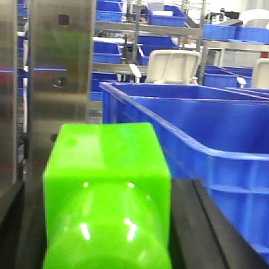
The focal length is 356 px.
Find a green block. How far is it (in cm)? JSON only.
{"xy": [106, 162], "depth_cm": 9.1}
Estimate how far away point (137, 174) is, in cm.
8.7
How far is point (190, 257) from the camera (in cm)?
7.9
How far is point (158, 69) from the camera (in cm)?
199.5
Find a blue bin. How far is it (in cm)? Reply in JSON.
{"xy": [225, 162], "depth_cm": 27.3}
